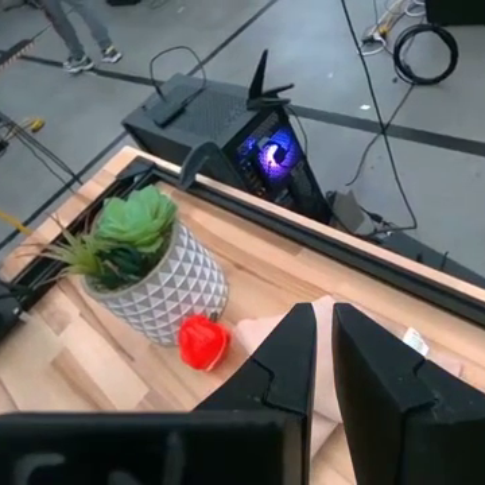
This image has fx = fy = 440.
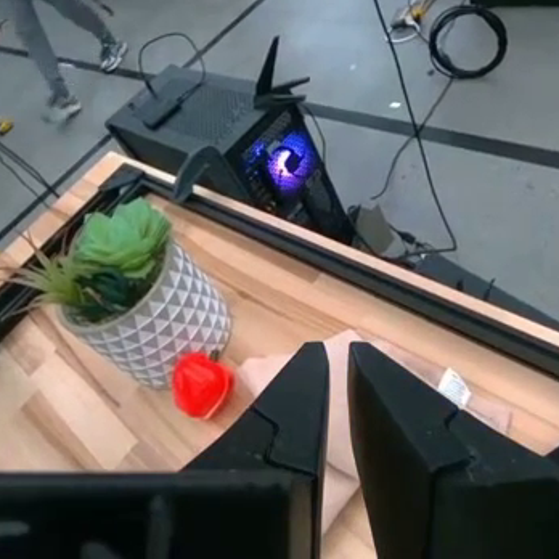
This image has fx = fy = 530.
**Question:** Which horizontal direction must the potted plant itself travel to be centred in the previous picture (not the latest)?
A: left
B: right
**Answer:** B: right

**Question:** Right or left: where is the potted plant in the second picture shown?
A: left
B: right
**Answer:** A: left

